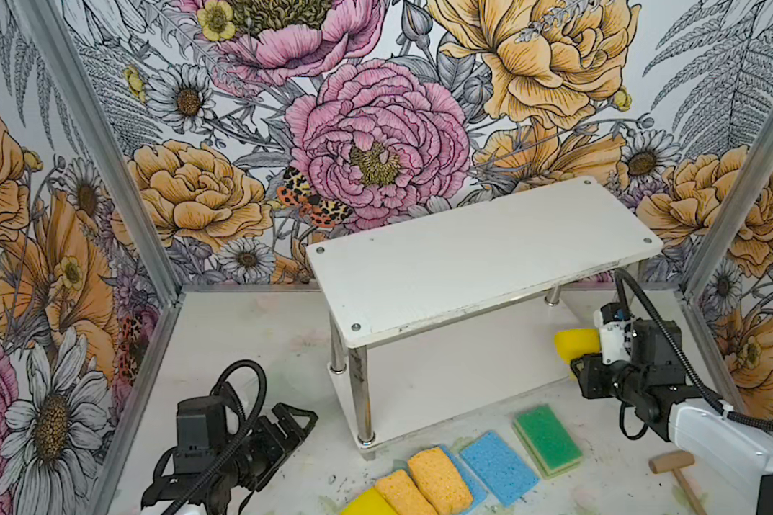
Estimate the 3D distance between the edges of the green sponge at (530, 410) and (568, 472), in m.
0.124
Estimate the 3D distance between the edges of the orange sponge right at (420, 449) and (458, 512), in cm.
11.9
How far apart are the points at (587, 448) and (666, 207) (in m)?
0.535
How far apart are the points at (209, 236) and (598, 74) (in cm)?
82.5
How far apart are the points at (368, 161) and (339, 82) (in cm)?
15.5
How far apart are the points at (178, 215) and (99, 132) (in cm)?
21.4
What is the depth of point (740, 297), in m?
1.120
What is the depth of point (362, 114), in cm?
98.0
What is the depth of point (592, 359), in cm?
83.4
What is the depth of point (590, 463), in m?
0.964
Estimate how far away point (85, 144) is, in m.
0.969
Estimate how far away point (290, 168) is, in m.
1.063
